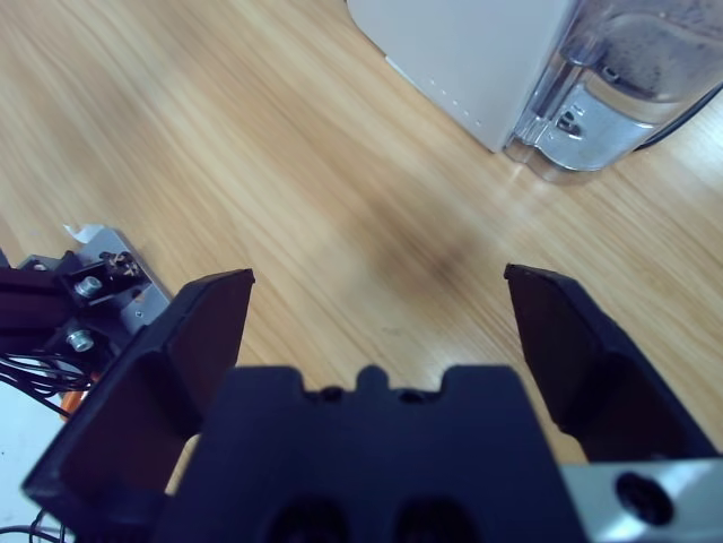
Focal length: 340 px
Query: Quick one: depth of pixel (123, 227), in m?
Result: 0.293 meters.
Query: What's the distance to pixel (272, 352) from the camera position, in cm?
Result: 26.5 centimeters.
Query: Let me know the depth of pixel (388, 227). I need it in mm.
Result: 265 millimeters.
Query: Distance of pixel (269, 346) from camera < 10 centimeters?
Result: No.
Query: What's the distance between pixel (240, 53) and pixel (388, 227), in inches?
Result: 8.3 inches.
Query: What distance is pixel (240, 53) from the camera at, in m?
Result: 0.297 meters.
